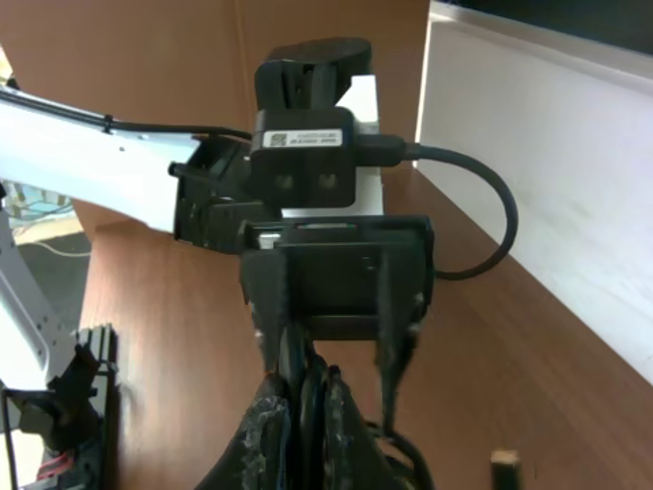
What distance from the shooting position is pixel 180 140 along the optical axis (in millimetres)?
312

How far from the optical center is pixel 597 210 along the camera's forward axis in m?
0.667

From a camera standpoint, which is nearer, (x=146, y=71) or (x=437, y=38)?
(x=146, y=71)

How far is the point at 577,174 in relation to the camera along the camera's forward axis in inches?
27.22

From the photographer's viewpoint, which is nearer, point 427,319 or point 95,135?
point 95,135

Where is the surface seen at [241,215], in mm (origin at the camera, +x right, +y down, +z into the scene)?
(-56, -19, 287)

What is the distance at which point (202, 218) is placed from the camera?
0.973ft

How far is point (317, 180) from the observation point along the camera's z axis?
0.196 m

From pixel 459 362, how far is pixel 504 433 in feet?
0.396

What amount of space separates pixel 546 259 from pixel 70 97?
0.920m

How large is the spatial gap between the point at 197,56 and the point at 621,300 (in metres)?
0.836

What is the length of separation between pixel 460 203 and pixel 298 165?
899 mm

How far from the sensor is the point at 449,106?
0.977 metres

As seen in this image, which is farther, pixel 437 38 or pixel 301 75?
pixel 437 38

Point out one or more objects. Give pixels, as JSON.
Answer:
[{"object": "cords", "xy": [306, 388]}]

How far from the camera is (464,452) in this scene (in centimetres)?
56.5

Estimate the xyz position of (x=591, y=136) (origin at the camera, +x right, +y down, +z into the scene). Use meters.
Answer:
(0.387, -0.159, 0.654)

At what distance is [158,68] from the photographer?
831 millimetres
